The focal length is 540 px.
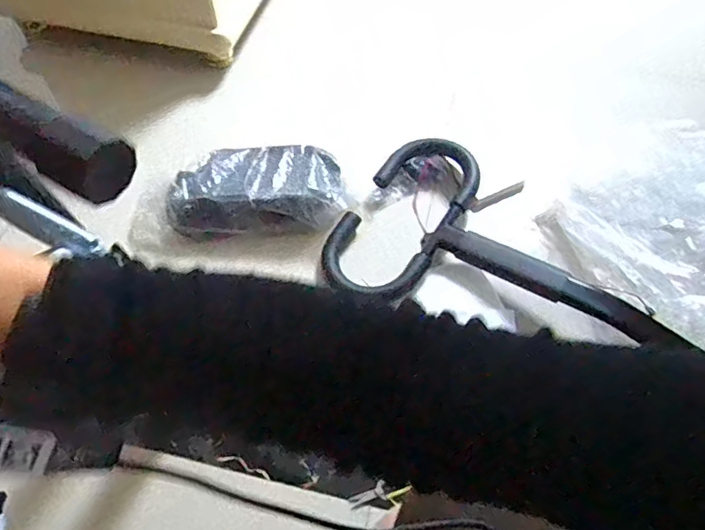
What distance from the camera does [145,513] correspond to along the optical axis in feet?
2.28

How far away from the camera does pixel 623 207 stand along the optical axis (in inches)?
36.83

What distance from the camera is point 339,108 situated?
1997mm

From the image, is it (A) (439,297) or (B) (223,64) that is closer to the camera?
(A) (439,297)

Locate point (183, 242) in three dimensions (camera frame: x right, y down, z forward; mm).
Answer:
(-328, -43, 1050)

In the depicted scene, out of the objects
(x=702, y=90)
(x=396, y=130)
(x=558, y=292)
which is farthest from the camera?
(x=396, y=130)

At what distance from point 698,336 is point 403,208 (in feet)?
1.79

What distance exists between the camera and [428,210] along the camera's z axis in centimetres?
106.7

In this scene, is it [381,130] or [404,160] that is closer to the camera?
[404,160]

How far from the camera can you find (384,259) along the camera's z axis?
1022mm

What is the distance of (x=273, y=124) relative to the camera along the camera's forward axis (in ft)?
6.38

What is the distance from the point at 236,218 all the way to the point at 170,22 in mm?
553

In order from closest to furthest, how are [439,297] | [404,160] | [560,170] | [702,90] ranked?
[439,297] → [404,160] → [702,90] → [560,170]

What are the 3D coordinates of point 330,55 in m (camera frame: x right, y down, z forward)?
(-0.077, -0.722, 1.869)

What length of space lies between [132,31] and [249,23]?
0.28 meters

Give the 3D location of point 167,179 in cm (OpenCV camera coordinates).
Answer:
(-35.3, -16.3, 103.6)

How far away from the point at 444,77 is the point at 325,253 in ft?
3.19

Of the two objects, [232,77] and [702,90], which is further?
[232,77]

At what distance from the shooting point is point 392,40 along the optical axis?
5.912ft

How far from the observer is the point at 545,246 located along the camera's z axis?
1081 mm

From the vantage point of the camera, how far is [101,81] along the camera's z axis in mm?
1472

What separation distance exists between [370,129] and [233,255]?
1.13m

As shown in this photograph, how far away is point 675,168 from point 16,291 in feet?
3.69
